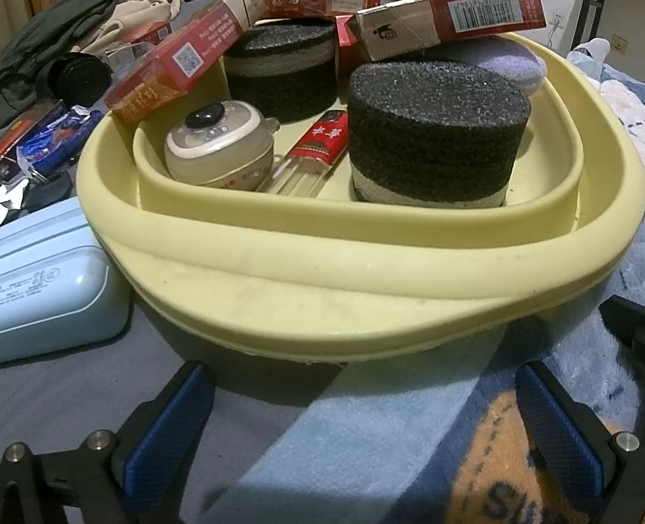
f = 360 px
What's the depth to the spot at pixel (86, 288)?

10 cm.

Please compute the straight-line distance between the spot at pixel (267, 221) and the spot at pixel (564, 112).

14 cm.

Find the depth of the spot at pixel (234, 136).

12 cm.

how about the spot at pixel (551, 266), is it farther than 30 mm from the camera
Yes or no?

Yes.

